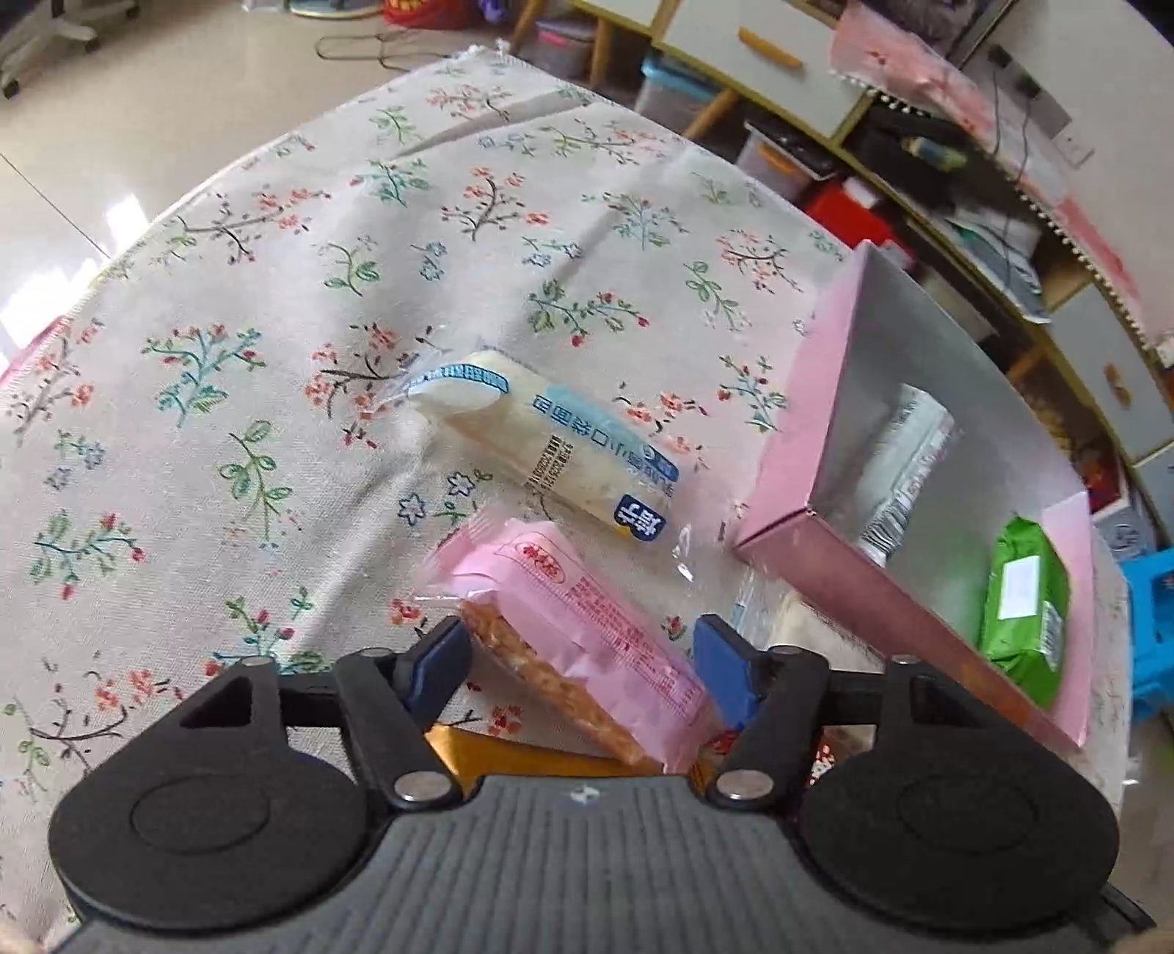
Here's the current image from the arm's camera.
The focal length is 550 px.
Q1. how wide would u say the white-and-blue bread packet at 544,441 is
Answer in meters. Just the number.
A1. 0.034

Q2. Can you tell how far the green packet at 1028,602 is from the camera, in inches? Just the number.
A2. 8.0

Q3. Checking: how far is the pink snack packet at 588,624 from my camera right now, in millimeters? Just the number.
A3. 139

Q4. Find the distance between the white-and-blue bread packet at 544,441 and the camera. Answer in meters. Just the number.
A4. 0.170

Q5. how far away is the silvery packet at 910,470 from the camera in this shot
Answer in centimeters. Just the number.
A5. 20.1

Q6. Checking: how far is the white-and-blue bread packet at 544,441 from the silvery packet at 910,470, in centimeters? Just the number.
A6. 15.4

